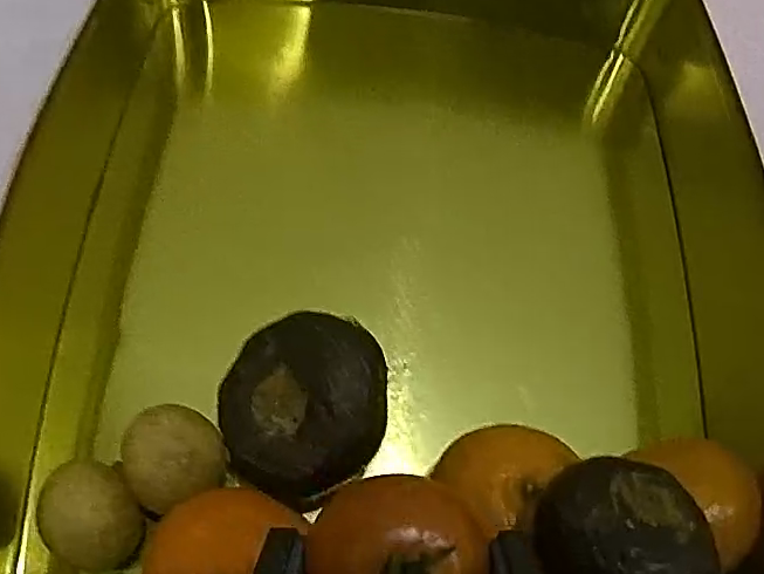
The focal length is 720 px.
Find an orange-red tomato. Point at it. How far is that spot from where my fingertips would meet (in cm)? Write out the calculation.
Where the fingertips would meet: at (398, 555), depth ≈ 13.1 cm
Orange-red tomato: at (393, 551), depth ≈ 10.5 cm
Forward = object depth − fingertip depth = 10.5 − 13.1 = -2.6 cm
Right of the fingertips ≈ -0.1 cm
Down from the fingertips ≈ -0.7 cm
Total distance = √(forward² + right² + down²) = √((-2.6)² + (-0.1)² + (-0.7)²) = 2.7 cm
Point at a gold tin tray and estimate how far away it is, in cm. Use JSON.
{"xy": [465, 132], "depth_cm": 21.6}
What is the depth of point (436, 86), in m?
0.222
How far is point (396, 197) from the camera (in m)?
0.203
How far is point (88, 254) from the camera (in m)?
0.179
